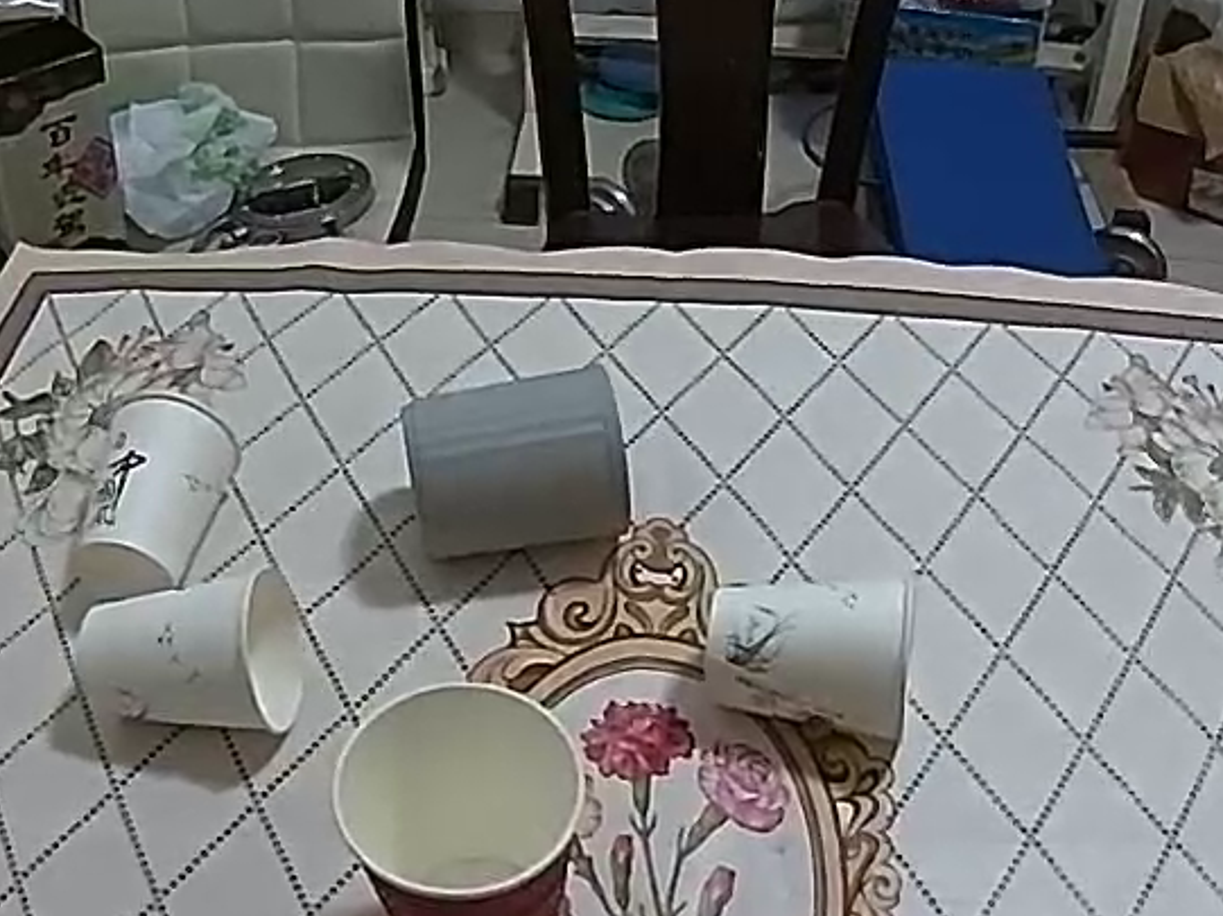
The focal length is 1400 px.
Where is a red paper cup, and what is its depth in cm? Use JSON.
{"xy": [457, 779], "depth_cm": 48.6}
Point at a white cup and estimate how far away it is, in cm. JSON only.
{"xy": [796, 645], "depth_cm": 58.1}
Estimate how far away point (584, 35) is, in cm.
236.0
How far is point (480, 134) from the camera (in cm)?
230.1
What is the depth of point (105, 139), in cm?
120.2
